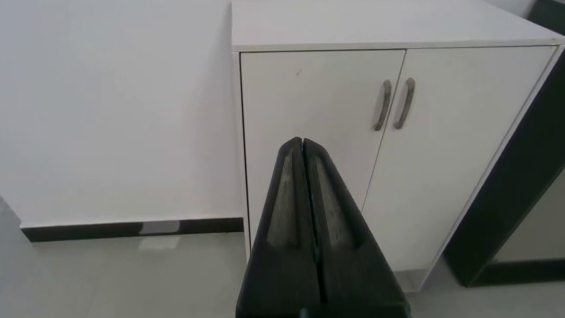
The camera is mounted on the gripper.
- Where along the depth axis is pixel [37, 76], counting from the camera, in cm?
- About 74.0 cm.
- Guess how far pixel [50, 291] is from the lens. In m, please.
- About 0.958 m.
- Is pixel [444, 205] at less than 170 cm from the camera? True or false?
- True.
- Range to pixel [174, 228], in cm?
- About 110.8 cm.
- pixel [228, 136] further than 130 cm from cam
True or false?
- False.
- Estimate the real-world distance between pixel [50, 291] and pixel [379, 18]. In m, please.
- About 1.153 m.
